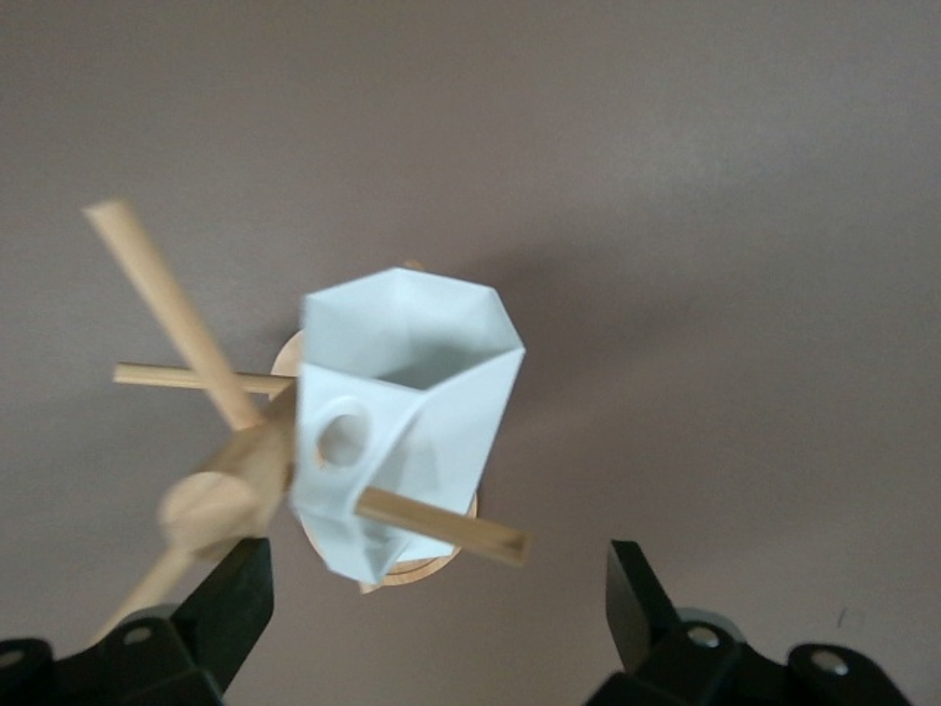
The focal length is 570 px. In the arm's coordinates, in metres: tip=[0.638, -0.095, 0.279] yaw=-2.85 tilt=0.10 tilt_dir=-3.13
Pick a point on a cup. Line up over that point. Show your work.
Cup: pixel (405, 405)
Going straight down, the gripper lands at: (434, 510)
Gap right in the image ≈ -0.009 m
Gap up in the image ≈ 0.046 m
Image right, in the arm's axes = (cos(yaw), sin(yaw)) = (cos(-2.85), sin(-2.85)) = (-0.958, -0.287)
Image up, in the arm's axes = (-sin(yaw), cos(yaw)) = (0.287, -0.958)
Move = gap right × image right + gap up × image up = -0.009 × (-0.958, -0.287) + 0.046 × (0.287, -0.958) = (0.022, -0.041) m
New position = tip + move = (0.638, -0.095) + (0.022, -0.041) = (0.660, -0.136) m
Distance to move = √(0.022² + (-0.041)²) = 0.047 m
Already lined up (within 0.02 m)? 0.047 ≥ 0.02, so no
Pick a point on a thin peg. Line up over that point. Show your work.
Thin peg: pixel (443, 527)
Going straight down, the gripper lands at: (434, 510)
Gap right in the image ≈ 0.002 m
Gap up in the image ≈ 0.013 m (measured parallel to the ground, though from here the point appears below the landing spot)
Image right, in the arm's axes = (cos(yaw), sin(yaw)) = (cos(-2.85), sin(-2.85)) = (-0.958, -0.287)
Image up, in the arm's axes = (-sin(yaw), cos(yaw)) = (0.287, -0.958)
Move = gap right × image right + gap up × image up = 0.002 × (-0.958, -0.287) + 0.013 × (0.287, -0.958) = (0.002, -0.013) m
New position = tip + move = (0.638, -0.095) + (0.002, -0.013) = (0.640, -0.108) m
Distance to move = √(0.002² + (-0.013)²) = 0.013 m
Already lined up (within 0.02 m)? 0.013 < 0.02, so yes
